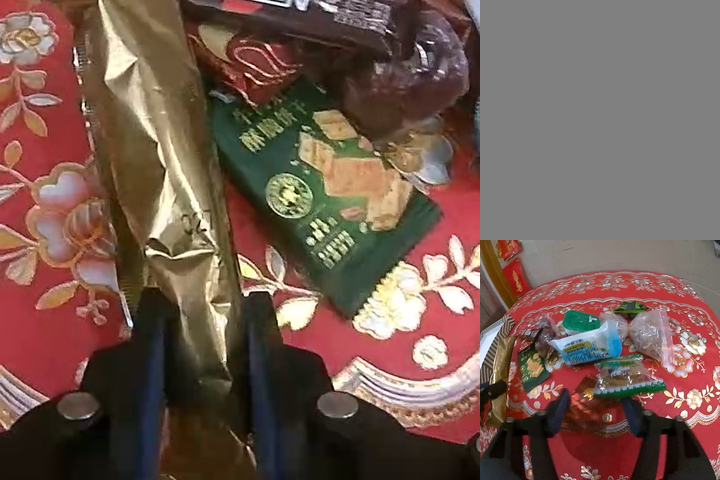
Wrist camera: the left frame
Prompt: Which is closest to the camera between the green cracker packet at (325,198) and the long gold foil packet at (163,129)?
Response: long gold foil packet

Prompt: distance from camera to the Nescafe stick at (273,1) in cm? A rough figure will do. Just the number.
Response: 17

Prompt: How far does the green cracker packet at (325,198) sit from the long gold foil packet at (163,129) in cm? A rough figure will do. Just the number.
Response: 7

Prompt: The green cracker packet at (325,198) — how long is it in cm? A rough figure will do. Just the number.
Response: 8

